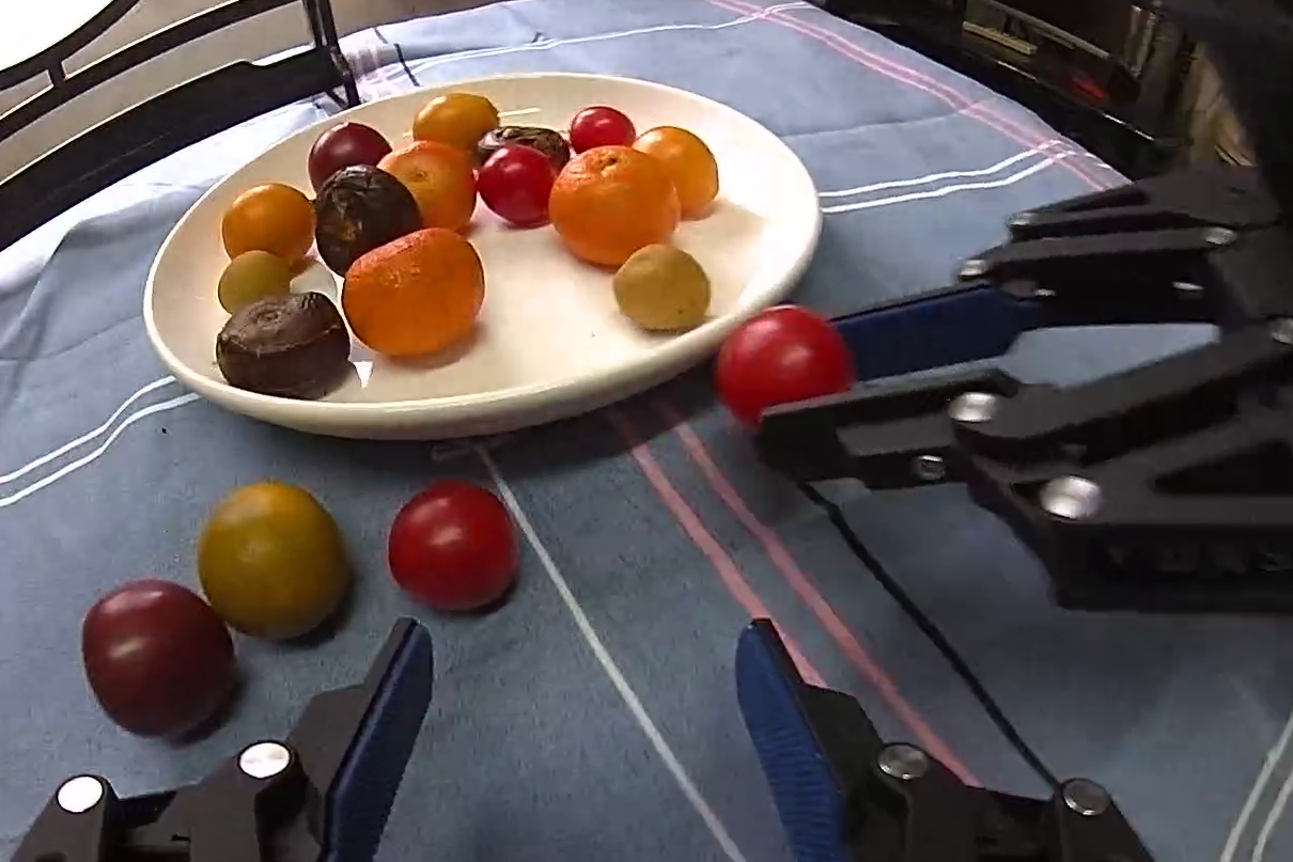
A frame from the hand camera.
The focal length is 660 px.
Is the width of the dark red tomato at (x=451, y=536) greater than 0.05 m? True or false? False
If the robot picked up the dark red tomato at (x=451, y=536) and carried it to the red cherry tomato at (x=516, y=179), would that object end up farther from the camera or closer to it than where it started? farther
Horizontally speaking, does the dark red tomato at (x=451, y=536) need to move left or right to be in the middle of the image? right
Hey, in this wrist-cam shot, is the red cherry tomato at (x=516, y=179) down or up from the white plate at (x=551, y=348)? up
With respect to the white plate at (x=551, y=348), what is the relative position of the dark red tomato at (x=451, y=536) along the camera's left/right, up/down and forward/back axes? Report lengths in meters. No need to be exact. left: 0.02; down: 0.05; back: 0.06
